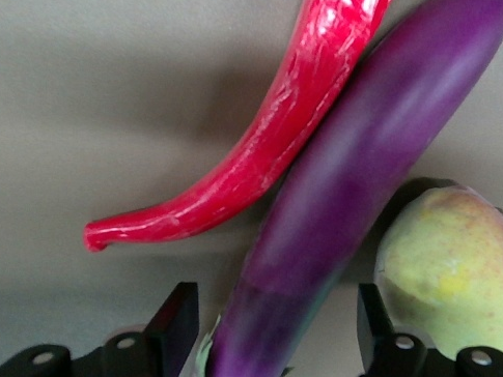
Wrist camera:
Suppose a grasp at the current spot misses the purple eggplant. Seen from the camera, which side of the purple eggplant did the empty grasp land on, left or right?
=> left
Scanning the camera image from right to left, does the purple eggplant show up later than the gripper?
=> no
